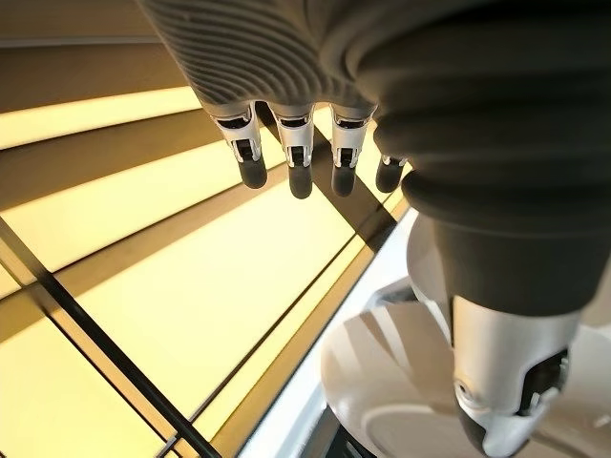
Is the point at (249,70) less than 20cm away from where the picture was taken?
yes
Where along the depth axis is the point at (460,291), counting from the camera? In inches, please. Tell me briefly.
The camera sees the point at (460,291) at a depth of 2.6in.
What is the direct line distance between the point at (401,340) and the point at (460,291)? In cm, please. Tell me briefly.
As the crow flies, the point at (401,340) to the point at (460,291) is 7.8cm.
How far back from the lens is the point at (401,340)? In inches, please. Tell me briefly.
In camera coordinates, the point at (401,340) has a depth of 5.3in.
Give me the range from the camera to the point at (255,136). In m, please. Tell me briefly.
In camera coordinates, the point at (255,136) has a depth of 0.124m.
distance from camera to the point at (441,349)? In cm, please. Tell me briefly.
From the lens, the point at (441,349) is about 12.4cm away.
